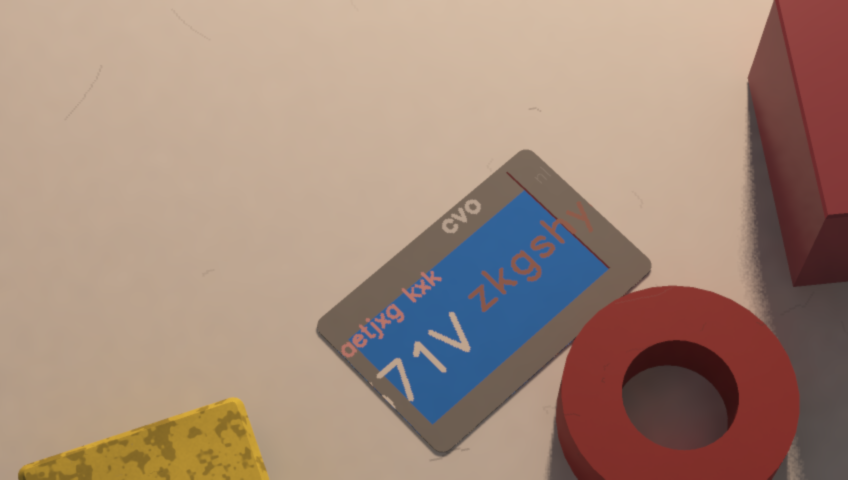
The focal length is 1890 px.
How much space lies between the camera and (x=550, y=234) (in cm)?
55.5

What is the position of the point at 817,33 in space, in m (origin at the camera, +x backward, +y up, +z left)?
(-0.533, 0.058, -0.111)

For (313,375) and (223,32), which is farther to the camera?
(223,32)

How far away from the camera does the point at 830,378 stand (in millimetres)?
538

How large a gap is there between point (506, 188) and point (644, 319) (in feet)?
0.211

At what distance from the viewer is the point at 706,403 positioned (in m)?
0.534

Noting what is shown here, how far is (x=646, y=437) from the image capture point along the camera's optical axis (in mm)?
529

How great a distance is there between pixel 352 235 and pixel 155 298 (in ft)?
0.197

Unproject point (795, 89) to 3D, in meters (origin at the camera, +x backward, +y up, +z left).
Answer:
(-0.526, 0.042, -0.103)

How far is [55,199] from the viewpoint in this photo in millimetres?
558

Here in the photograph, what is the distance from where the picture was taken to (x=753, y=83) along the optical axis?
57.2 centimetres

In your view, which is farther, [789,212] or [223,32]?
[223,32]

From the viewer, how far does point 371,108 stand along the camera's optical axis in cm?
57.3

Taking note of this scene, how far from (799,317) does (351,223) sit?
0.436ft

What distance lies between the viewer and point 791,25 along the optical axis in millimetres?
534

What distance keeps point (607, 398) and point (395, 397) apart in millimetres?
61
